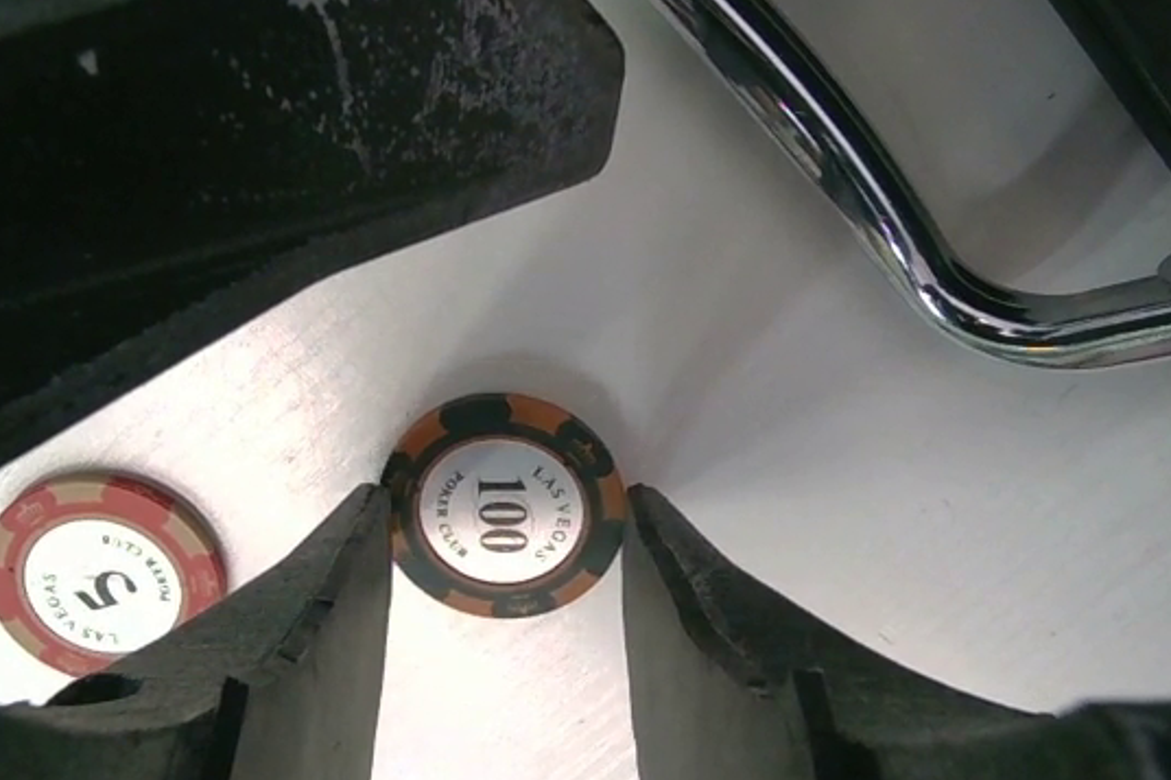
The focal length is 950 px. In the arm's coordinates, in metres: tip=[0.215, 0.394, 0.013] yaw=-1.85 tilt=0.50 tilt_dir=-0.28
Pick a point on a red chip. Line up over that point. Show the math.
Red chip: pixel (103, 558)
Spot straight below the gripper: (509, 502)
Error right in the image ≈ -0.067 m
Error up in the image ≈ -0.011 m
Image right, in the arm's axes = (cos(yaw), sin(yaw)) = (cos(-1.85), sin(-1.85)) = (-0.276, -0.961)
Image up, in the arm's axes = (-sin(yaw), cos(yaw)) = (0.961, -0.276)
Move = error right * image right + error up * image up = -0.067 * (-0.276, -0.961) + (-0.011) * (0.961, -0.276) = (0.008, 0.067) m
Target = tip + move = (0.215, 0.394) + (0.008, 0.067) = (0.223, 0.461) m
Length of the move = sqrt(0.008^2 + 0.067^2) = 0.067 m
Lined up already (within 0.02 m)? 0.067 >= 0.02, so no
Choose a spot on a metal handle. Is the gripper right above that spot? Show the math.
Metal handle: pixel (1119, 324)
Spot straight below the gripper: (509, 502)
Error right in the image ≈ 0.079 m
Error up in the image ≈ 0.035 m
Image right, in the arm's axes = (cos(yaw), sin(yaw)) = (cos(-1.85), sin(-1.85)) = (-0.276, -0.961)
Image up, in the arm's axes = (-sin(yaw), cos(yaw)) = (0.961, -0.276)
Move = error right * image right + error up * image up = 0.079 * (-0.276, -0.961) + 0.035 * (0.961, -0.276) = (0.012, -0.086) m
Target = tip + move = (0.215, 0.394) + (0.012, -0.086) = (0.227, 0.308) m
Length of the move = sqrt(0.012^2 + (-0.086)^2) = 0.087 m
Lined up (within 0.02 m)? 0.087 >= 0.02, so no
